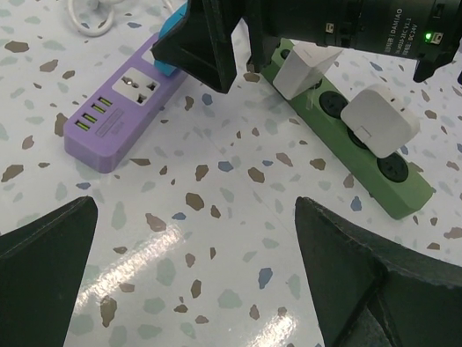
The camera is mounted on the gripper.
- the white plug located at column 378, row 118 camera range: 12.9 in
- width of the white plug located at column 378, row 118: 2.5 in
- the green power strip range from camera: 13.5 in
